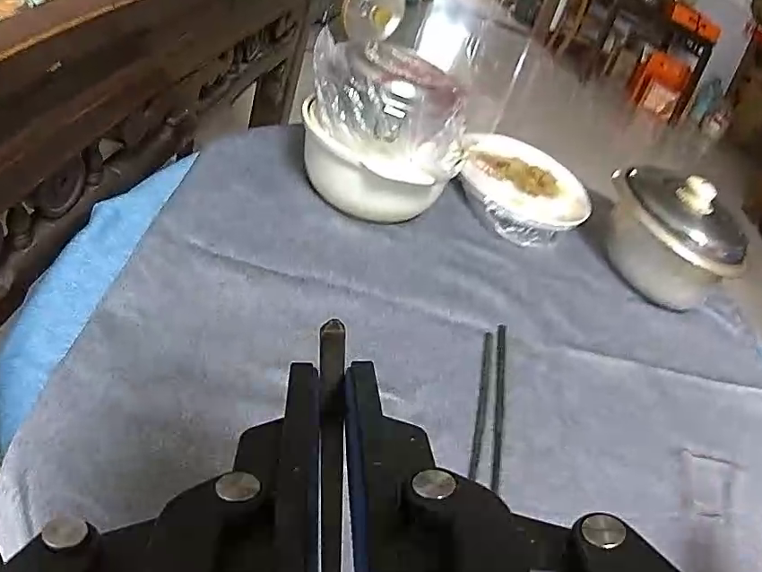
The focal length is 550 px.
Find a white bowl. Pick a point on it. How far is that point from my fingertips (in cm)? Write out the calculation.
Where the fingertips would meet: pixel (321, 381), depth ≈ 13.1 cm
White bowl: pixel (341, 177), depth ≈ 54.3 cm
Forward = object depth - fingertip depth = 54.3 - 13.1 = 41.2 cm
Right of the fingertips ≈ 1.8 cm
Down from the fingertips ≈ -9.4 cm
Total distance = √(forward² + right² + down²) = √(41.2² + 1.8² + (-9.4)²) = 42.3 cm
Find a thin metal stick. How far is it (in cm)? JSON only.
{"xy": [485, 384], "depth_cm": 43.5}
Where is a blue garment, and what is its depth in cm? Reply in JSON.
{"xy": [87, 266], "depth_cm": 42.4}
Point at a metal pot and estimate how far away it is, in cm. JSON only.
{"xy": [674, 242], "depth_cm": 53.3}
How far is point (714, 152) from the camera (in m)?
3.352
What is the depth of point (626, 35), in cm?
369.9
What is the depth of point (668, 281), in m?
0.559
